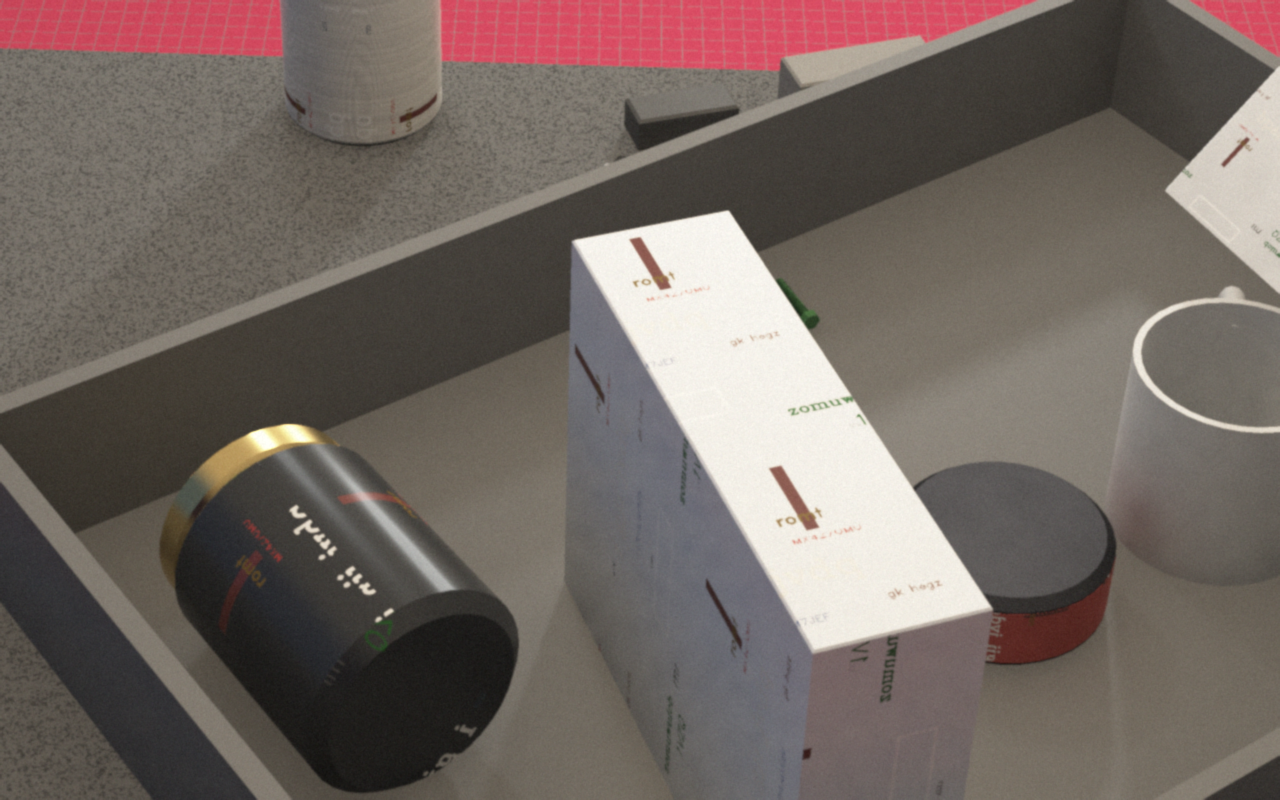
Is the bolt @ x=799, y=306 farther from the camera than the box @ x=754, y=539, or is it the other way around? The bolt.
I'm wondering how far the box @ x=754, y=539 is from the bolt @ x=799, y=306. About 0.36 meters.
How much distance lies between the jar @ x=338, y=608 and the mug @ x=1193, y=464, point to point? About 0.33 meters.
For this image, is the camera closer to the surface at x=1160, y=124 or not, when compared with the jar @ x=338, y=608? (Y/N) N.
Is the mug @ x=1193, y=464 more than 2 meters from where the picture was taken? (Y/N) N.
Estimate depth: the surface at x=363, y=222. About 1.28 meters.
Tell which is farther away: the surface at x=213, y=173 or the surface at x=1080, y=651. The surface at x=213, y=173.
